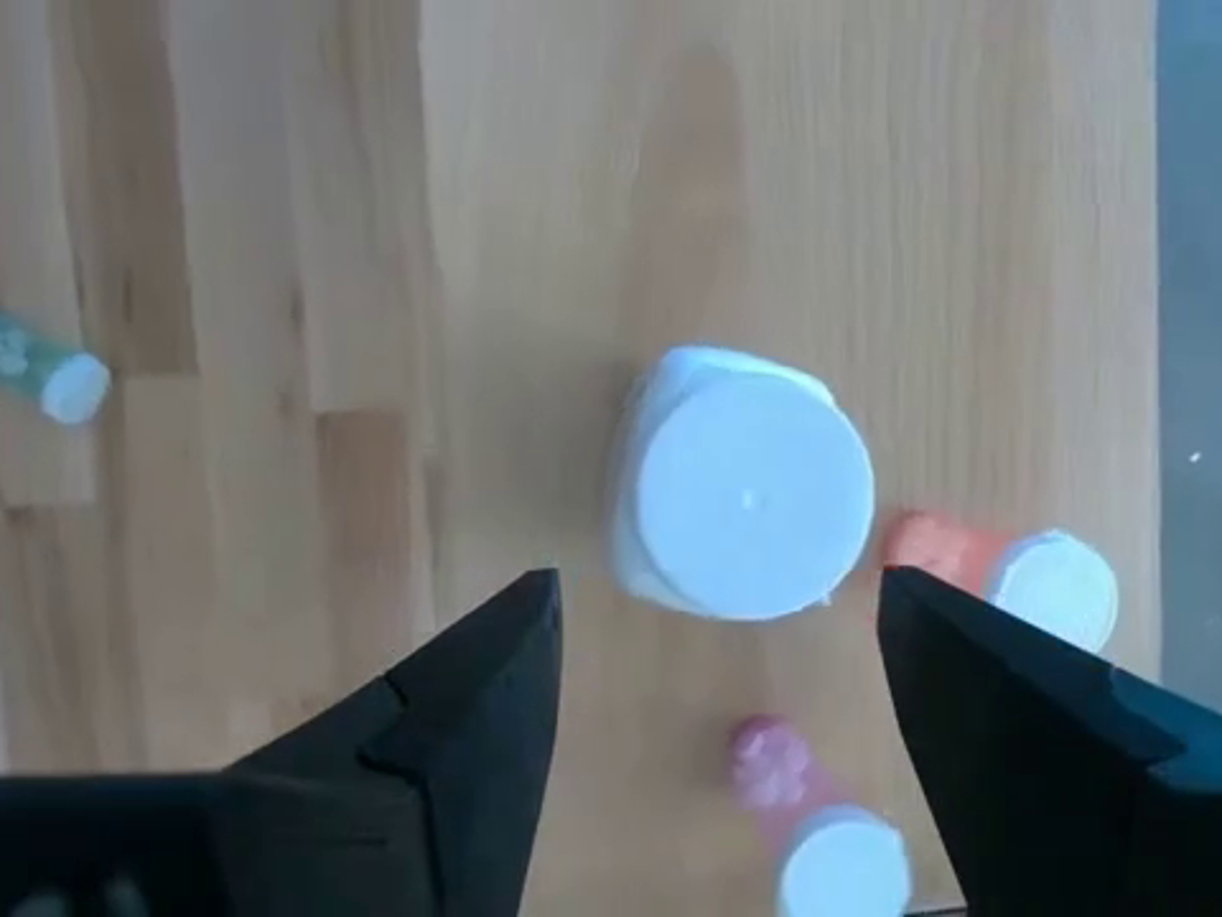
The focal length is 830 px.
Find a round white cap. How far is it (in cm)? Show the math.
Position in the image: (754, 487)
Edge pixels: (752, 375), (752, 617)
Size in the image = 617 - 375 = 242 px
Actual size ≈ 3.8 cm
Depth = focal length × actual size / size in the image = 830 × 3.8 / 242 = 13.0 cm
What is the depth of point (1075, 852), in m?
0.066
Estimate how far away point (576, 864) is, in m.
0.216
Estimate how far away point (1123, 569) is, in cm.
23.1
